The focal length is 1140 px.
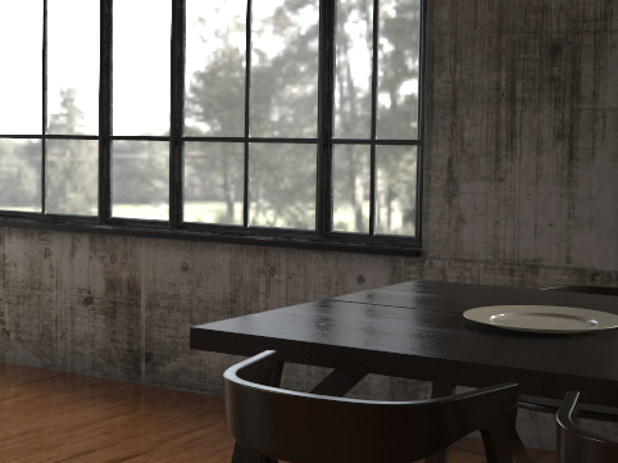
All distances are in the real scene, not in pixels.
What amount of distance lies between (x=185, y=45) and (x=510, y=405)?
190 inches

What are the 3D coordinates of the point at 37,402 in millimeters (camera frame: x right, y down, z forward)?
(-1630, 1023, 6884)

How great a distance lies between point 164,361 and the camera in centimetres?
731

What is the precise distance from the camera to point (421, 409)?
264 centimetres

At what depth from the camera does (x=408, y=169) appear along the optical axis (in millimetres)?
6415

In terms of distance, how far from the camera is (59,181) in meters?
7.85

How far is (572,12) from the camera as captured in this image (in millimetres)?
5752

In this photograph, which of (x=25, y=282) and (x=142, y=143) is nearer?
(x=142, y=143)

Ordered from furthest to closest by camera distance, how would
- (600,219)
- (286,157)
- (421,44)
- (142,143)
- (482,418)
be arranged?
(142,143) > (286,157) > (421,44) > (600,219) > (482,418)

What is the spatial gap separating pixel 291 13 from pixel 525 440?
2.81m

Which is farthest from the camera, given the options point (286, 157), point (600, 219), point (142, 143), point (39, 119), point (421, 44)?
point (39, 119)

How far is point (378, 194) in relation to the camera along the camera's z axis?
6527 mm

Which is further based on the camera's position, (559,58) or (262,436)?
(559,58)

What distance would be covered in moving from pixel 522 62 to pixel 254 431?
3.61 metres

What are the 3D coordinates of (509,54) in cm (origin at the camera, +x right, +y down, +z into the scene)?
(106, -93, 594)

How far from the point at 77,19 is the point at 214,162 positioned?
1.50m

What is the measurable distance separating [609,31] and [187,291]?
10.0 ft

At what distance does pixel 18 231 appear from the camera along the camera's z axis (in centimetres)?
795

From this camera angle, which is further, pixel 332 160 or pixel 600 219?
pixel 332 160

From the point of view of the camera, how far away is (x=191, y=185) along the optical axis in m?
7.24

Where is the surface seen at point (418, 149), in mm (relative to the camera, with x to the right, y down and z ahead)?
(615, -461, 6360)

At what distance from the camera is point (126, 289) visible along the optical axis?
7.45 meters

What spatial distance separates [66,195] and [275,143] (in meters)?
1.77
